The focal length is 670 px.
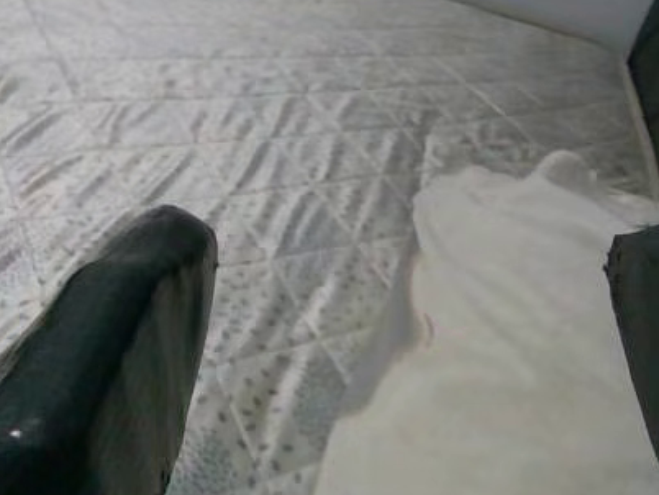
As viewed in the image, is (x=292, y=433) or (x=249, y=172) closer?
(x=292, y=433)

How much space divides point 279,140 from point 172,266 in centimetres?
73.7

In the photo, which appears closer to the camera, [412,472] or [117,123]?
[412,472]

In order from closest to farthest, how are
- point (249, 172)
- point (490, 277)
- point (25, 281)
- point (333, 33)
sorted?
point (490, 277)
point (25, 281)
point (249, 172)
point (333, 33)

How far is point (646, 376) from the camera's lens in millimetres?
92

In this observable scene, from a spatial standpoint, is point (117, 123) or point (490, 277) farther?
point (117, 123)

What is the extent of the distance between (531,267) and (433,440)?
15.8 centimetres

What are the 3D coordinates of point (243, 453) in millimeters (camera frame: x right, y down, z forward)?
(-62, 149, 495)

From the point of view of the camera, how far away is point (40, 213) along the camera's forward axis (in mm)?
630

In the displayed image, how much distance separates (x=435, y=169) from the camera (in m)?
0.830

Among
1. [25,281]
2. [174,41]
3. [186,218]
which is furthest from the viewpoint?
[174,41]

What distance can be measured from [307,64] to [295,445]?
62.0cm

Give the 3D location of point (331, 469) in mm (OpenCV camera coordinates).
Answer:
(2, 127, 389)

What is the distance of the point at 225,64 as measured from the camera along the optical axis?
0.917 meters

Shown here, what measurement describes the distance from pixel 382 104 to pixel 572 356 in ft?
1.972

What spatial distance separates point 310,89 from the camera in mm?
917

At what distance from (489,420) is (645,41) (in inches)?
41.61

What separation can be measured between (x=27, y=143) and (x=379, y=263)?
15.21 inches

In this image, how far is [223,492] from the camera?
1.547 ft

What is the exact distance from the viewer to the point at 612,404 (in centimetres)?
36.5

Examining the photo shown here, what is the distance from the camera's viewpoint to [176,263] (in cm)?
8.3

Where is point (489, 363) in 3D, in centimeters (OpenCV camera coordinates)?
(9.6, 7.0, 40.2)

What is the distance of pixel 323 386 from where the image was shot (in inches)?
21.84
